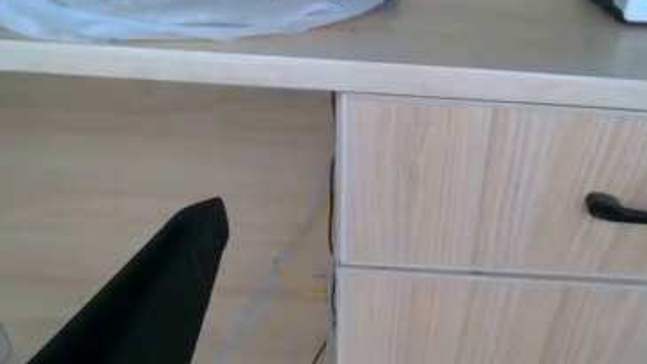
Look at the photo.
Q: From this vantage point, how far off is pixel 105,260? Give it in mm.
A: 1070
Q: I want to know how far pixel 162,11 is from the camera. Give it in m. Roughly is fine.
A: 0.32
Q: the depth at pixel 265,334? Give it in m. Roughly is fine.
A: 1.11
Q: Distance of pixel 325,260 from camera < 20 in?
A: No
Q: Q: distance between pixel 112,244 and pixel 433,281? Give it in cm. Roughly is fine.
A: 78
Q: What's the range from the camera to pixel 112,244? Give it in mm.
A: 1047
